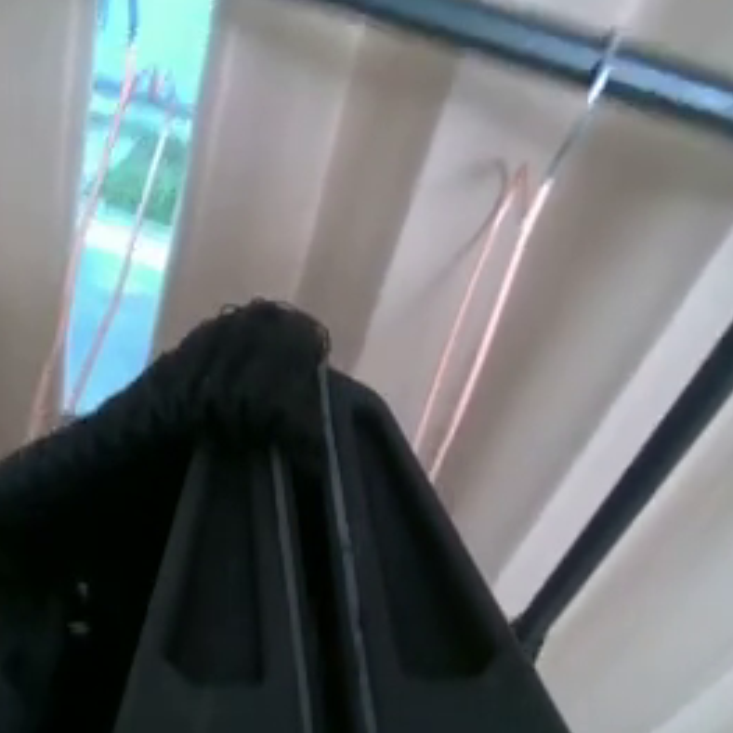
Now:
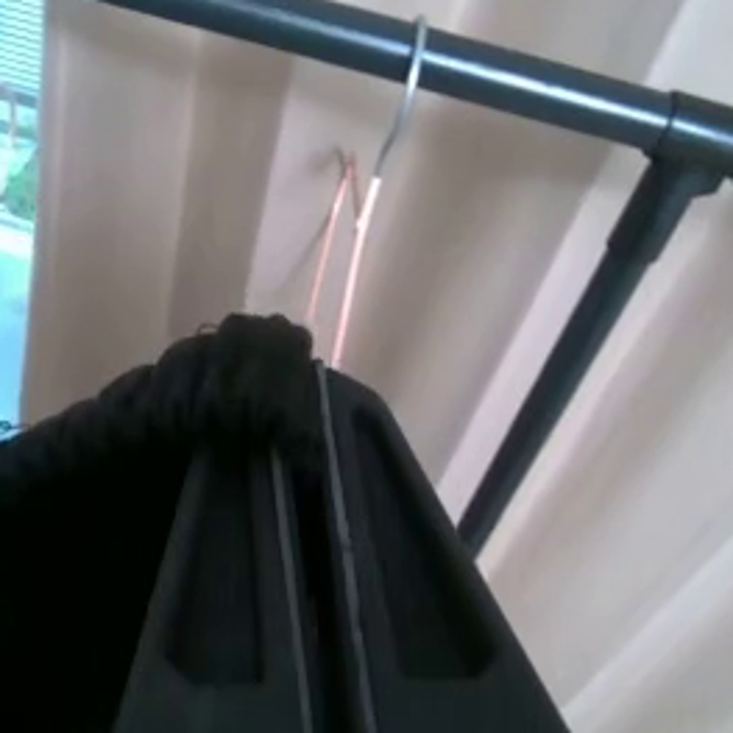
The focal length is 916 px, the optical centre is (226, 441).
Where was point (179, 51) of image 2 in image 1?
[338, 56]
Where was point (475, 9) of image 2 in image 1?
[641, 22]
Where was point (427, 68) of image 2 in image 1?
[614, 78]
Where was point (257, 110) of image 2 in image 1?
[411, 117]
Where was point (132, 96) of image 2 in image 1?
[288, 95]
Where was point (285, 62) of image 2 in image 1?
[447, 72]
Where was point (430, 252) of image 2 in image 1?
[568, 265]
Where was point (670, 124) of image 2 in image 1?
out of view
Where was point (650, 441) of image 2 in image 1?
out of view
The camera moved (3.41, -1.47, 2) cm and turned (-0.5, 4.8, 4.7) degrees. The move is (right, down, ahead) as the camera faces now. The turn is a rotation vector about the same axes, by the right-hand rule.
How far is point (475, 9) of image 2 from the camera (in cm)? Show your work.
Match in image 1: (641, 22)
Lens distortion: small
With the camera's turn undone = (641, 22) rotated by (0.5, -4.8, -4.7) degrees = (519, -3)
Disparity in x = 519 - 475 = 44 px
Pixels from centre = 519 - 226 = 293 px
Depth = (focal length * move right - pixels from centre * move ahead) / disparity = (916 * 3.41 - 293 * 2) / 44 = (3123.56 - 586) / 44 = 2537.56 / 44 = 57.7 cm
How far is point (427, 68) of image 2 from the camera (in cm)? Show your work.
Match in image 1: (614, 78)
Lens distortion: small
With the camera's turn undone = (614, 78) rotated by (0.5, -4.8, -4.7) degrees = (498, 53)
Disparity in x = 498 - 427 = 71 px
Pixels from centre = 498 - 226 = 272 px
Depth = (focal length * move right - pixels from centre * move ahead) / disparity = (916 * 3.41 - 272 * 2) / 71 = (3123.56 - 544) / 71 = 2579.56 / 71 = 36.3 cm
